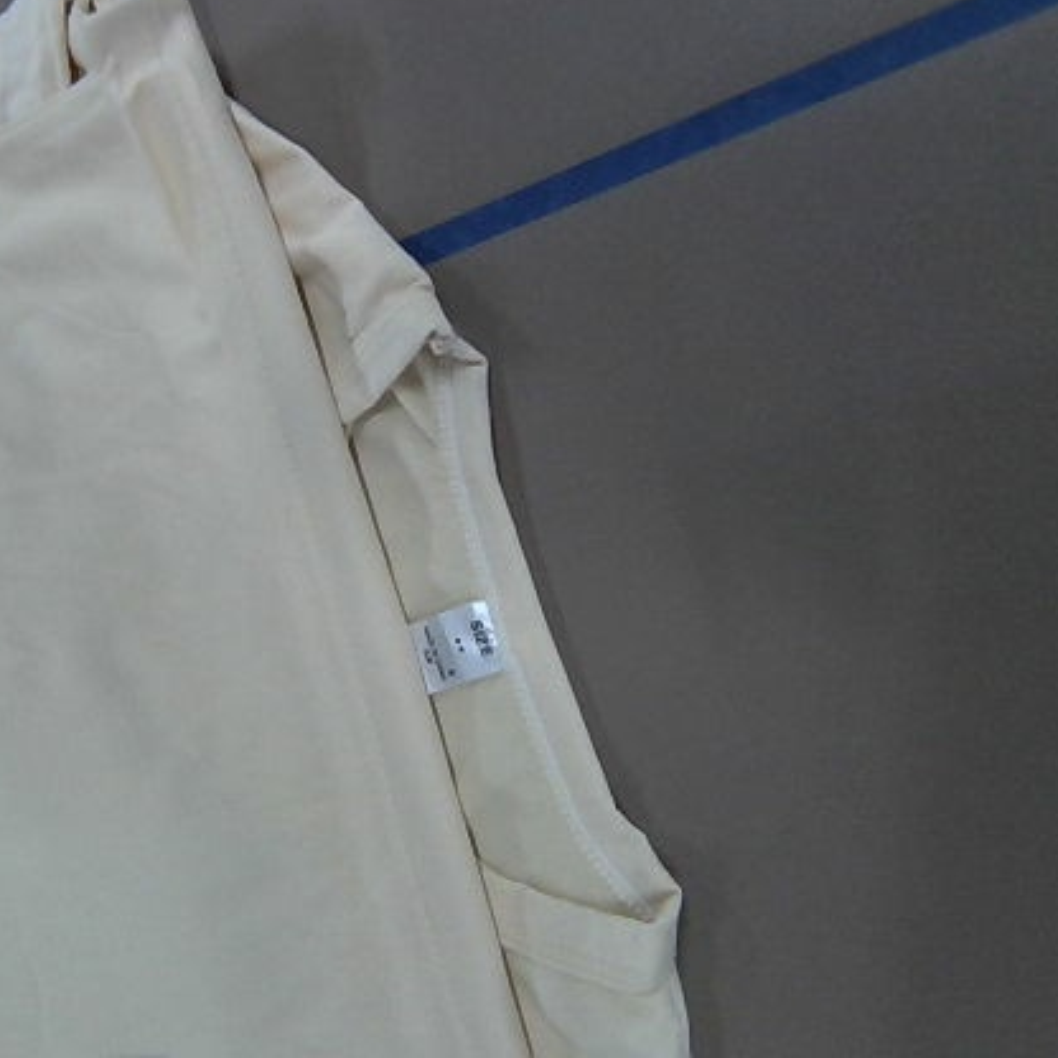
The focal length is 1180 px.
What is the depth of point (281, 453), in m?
0.35
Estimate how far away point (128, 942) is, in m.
0.38
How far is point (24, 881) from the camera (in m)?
0.40
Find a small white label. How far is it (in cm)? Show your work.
Location: (456, 644)
Edges: (419, 658), (494, 633)
Apparent span = sqrt((494 - 419)^2 + (658 - 633)^2) = 79 px
Actual span: about 2.3 cm
Depth = focal length * actual span / apparent span = 1180 * 2.3 / 79 = 34.4 cm
